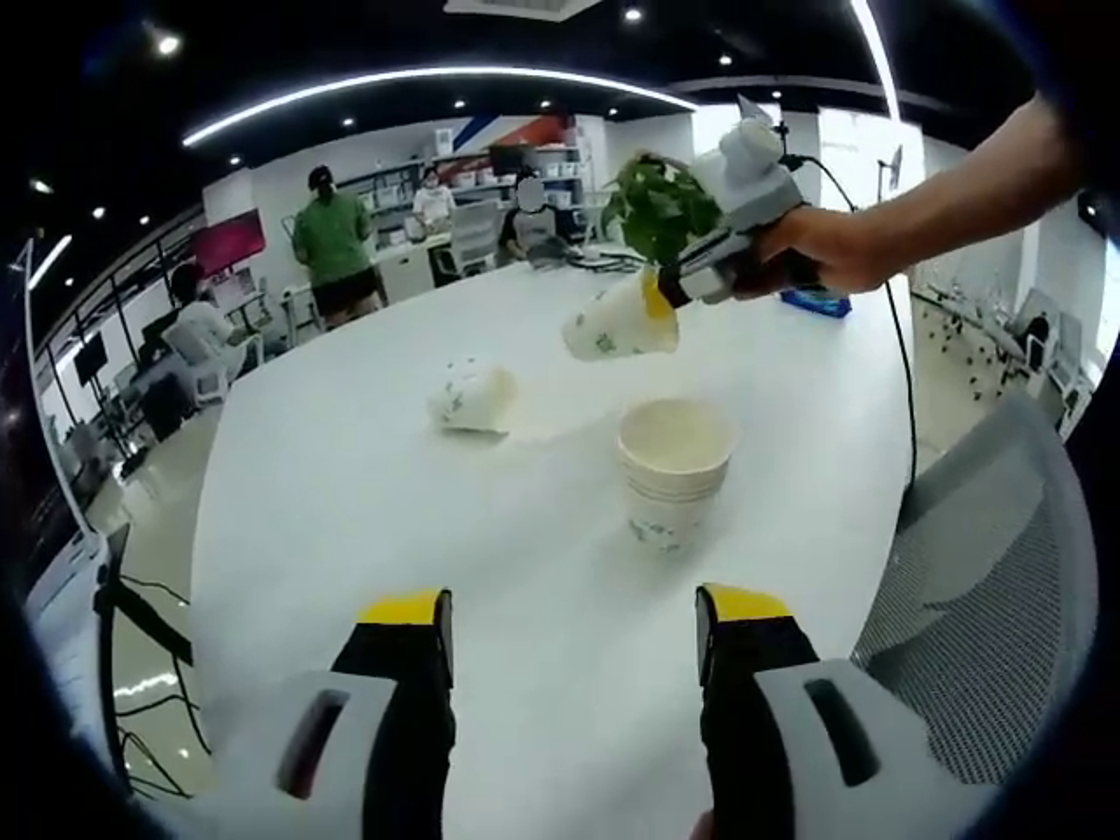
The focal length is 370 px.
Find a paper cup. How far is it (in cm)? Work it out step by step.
Position in the image: (613, 328)
Edge pixels: (572, 353), (666, 306)
Size in the image = sqrt((666 - 572)**2 + (353 - 306)**2) = 105 px
Real size ~ 9.2 cm
Depth = focal length * real size / size in the image = 370 * 9.2 / 105 = 32.4 cm
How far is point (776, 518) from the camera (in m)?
0.278
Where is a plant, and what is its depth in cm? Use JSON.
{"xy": [662, 209], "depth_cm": 67.7}
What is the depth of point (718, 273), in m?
0.257
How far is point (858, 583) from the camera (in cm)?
20.7
